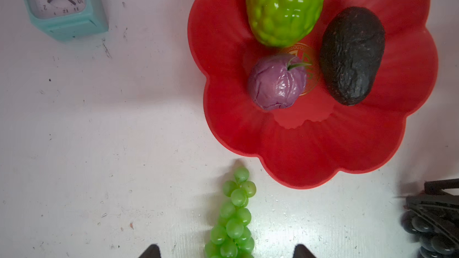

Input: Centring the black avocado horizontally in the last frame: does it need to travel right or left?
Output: Left
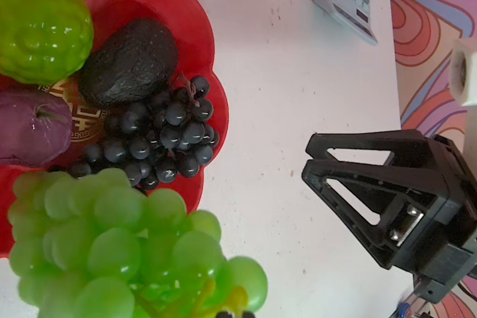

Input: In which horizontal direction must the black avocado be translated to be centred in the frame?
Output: Right
